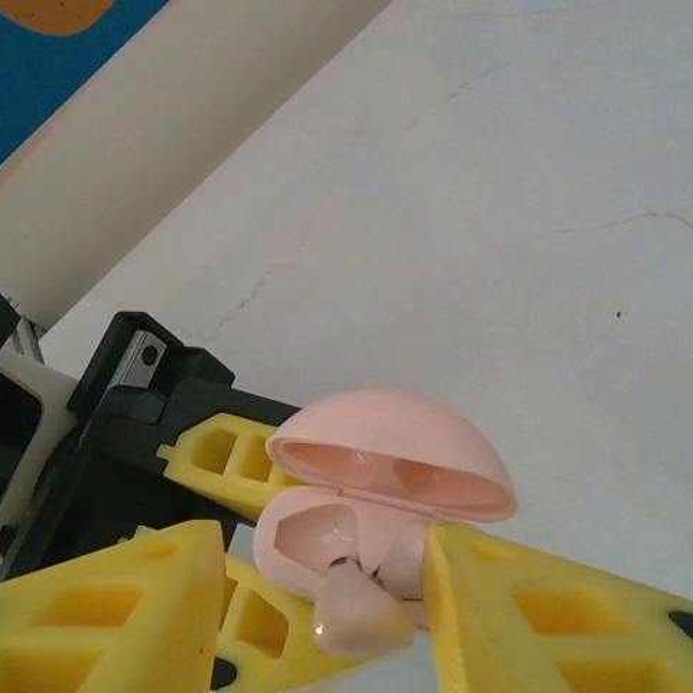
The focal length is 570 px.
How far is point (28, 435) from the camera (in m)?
0.126
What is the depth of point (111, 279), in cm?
59.3
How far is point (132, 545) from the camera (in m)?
0.080
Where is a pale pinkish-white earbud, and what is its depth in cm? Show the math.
Position in the image: (360, 621)
Endpoints: (321, 588), (388, 650)
Apparent size = √((388 - 321)² + (650 - 588)²) = 91 px
Physical size ≈ 1.4 cm
Depth = focal length × physical size / apparent size = 570 × 1.4 / 91 = 8.8 cm
